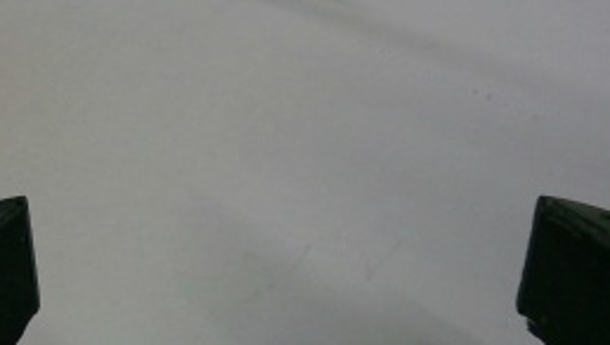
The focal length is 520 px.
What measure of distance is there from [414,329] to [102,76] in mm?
154

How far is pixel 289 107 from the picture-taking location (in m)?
0.18

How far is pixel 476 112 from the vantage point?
0.18 m

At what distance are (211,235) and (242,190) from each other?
0.060 ft

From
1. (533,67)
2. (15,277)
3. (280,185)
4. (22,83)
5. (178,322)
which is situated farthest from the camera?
(22,83)

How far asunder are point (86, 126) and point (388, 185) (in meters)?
0.11

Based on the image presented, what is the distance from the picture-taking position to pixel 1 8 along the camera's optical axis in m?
0.24

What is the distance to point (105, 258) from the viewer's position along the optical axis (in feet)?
0.50

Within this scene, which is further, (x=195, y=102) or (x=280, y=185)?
(x=195, y=102)

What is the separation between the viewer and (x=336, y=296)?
0.461 feet

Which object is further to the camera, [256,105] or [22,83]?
[22,83]

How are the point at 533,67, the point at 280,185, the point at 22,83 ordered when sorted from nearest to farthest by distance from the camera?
the point at 280,185, the point at 533,67, the point at 22,83

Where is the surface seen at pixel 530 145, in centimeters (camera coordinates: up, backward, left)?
(0.8, -16.6, -6.7)

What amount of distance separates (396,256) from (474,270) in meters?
0.02

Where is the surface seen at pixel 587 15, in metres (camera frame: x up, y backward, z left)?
(0.056, -0.198, -0.098)

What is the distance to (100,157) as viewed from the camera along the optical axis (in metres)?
0.18

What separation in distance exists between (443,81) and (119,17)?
0.14 m

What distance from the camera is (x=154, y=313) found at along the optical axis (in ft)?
0.46

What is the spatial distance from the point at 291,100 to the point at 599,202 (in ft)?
0.32

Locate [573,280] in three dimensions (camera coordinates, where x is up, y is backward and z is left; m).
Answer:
(-0.017, -0.085, -0.041)

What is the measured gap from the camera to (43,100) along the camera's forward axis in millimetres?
199

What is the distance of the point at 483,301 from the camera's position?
0.451 ft

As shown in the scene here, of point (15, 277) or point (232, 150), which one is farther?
point (232, 150)
